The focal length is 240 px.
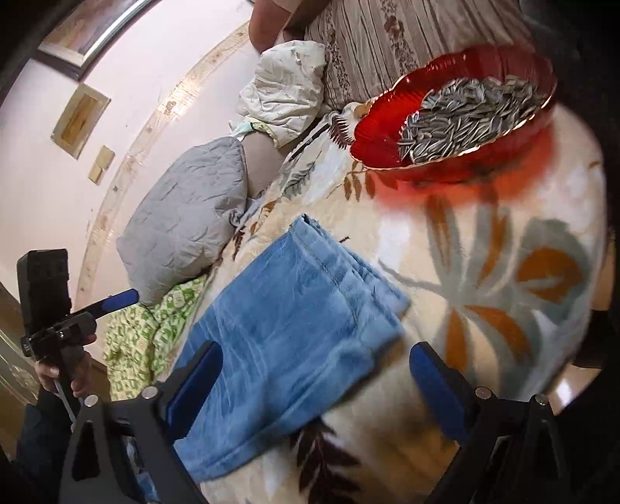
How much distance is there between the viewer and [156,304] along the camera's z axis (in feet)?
2.186

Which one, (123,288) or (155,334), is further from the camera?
(123,288)

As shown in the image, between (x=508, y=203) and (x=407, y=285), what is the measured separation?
0.262 ft

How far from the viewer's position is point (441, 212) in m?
0.133

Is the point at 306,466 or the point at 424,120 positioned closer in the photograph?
the point at 306,466

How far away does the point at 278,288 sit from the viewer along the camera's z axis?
18.7 centimetres

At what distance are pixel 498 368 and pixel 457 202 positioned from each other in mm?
99

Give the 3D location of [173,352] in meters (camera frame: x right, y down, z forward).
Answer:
(-0.376, 0.216, 0.541)

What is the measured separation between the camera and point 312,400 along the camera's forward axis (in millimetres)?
126

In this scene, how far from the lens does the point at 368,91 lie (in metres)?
0.367

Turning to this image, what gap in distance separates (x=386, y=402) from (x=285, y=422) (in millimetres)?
69

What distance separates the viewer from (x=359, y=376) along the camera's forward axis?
0.389 feet

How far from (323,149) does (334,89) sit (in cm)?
24.9

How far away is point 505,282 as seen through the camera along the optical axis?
86 mm

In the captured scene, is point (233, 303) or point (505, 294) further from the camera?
point (233, 303)

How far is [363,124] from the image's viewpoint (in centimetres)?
21.3

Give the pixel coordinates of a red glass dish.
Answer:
(457, 116)

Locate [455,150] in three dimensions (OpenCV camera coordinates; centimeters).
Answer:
(11.0, -9.3, 14.2)
